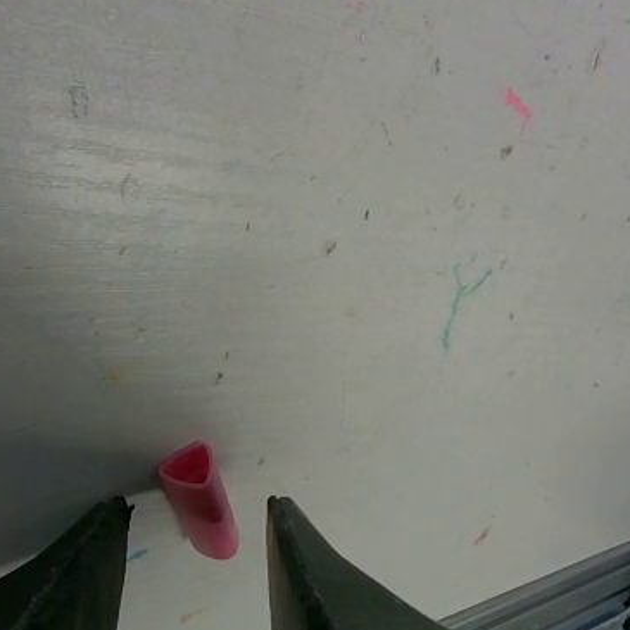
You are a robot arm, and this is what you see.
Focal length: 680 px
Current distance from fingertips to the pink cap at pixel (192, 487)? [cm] 0.6
